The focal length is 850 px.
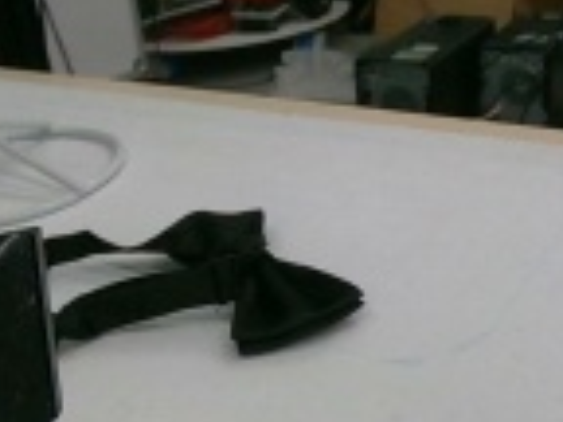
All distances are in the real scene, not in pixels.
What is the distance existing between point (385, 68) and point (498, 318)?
1.415 m

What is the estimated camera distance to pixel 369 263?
0.338m

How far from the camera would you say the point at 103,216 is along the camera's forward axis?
41.1cm

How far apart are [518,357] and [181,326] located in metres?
0.120

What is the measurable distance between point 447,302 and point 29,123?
0.345 meters

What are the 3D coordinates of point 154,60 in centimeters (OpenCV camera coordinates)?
(-43.4, -51.7, 296.4)

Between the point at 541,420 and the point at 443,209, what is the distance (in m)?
0.149

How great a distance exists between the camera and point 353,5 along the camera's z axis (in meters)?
3.204

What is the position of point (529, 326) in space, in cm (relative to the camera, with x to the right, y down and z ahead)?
(8.5, 3.9, 28.6)

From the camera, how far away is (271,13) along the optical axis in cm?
300.9

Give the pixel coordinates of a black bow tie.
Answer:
(209, 283)

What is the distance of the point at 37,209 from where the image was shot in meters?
0.422

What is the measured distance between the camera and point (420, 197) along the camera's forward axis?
0.392 m

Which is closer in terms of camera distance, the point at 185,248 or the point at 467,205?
the point at 185,248

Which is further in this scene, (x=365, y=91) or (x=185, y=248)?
(x=365, y=91)

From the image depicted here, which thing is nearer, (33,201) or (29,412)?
(29,412)

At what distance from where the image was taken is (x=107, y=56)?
8.671 feet

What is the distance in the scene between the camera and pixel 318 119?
1.670 ft
